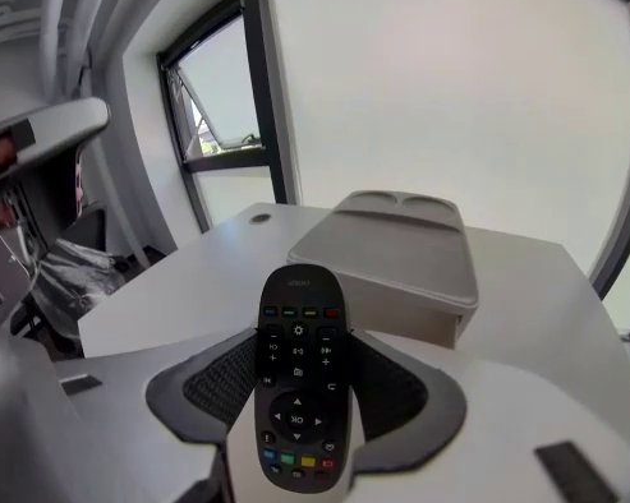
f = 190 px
Input: Give an estimate of the distance between the spot at pixel column 433, row 125 and the remote control seen at column 299, row 378. A rough figure will do. Write numbers in words.
Output: eighty centimetres
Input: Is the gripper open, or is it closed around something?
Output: It is closed around something, with its two fingers pressed against the sides of a remote control.
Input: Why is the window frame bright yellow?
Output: The window frame isn't yellow; it's dark, close to black.
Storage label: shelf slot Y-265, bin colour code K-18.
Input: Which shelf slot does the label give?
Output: Shelf slot Y-265
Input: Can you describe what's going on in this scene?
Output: A gripper is holding up a dark remote control above a white table. A pale, box-like object with a rounded lid sits on the table behind it. There is a partly open window with a dark frame in the background, and some clear plastic wrapping off to the left.
